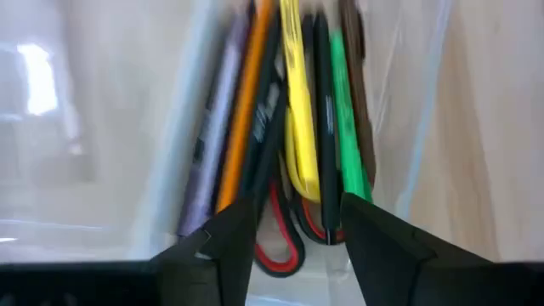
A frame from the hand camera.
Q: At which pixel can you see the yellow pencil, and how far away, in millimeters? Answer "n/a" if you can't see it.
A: (297, 101), 151 millimetres
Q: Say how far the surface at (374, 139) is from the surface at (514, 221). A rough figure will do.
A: They're about 121 millimetres apart.
